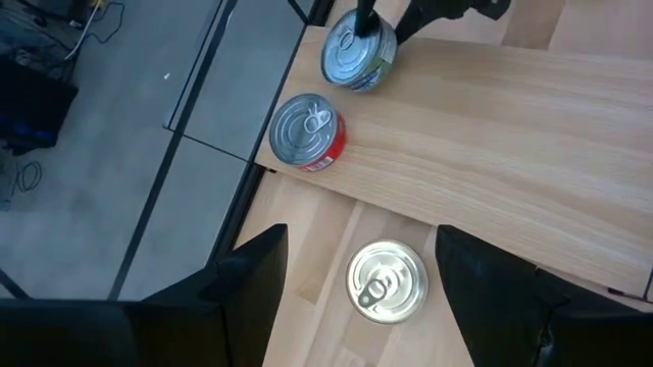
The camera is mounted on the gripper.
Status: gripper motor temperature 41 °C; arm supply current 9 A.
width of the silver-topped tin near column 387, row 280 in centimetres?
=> It's about 8.3 cm across.
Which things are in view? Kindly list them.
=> Tins, wooden surfaces, black grippers, grey floor, cables
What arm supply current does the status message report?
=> The reported arm supply current is 9 A.
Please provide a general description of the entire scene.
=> The photo looks down on light wooden surfaces on which metal tins with pull tabs are placed. Black gripper parts are visible at the lower edge, and another black gripper is at one of the tins near the top. A grey floor with dark lines and some cables lies to the left.
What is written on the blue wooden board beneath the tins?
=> The board is not blue; it is light brown.
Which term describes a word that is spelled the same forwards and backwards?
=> A palindrome
